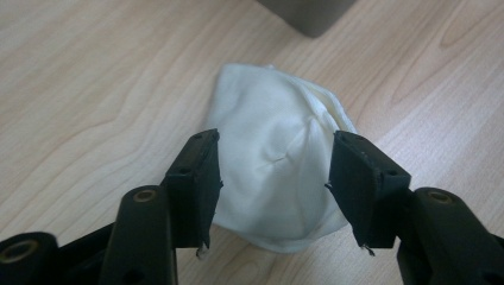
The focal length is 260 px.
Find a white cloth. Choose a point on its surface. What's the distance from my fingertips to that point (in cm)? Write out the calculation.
Where the fingertips would meet: at (275, 157), depth ≈ 11.2 cm
White cloth: at (271, 187), depth ≈ 12.2 cm
Forward = object depth − fingertip depth = 12.2 − 11.2 = 1.0 cm
Right of the fingertips ≈ -0.1 cm
Down from the fingertips ≈ 1.5 cm
Straight-line distance = √(forward² + right² + down²) = √(1.0² + (-0.1)² + 1.5²) = 1.8 cm
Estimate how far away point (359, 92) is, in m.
0.154
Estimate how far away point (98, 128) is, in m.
0.157
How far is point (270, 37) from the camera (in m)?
0.164
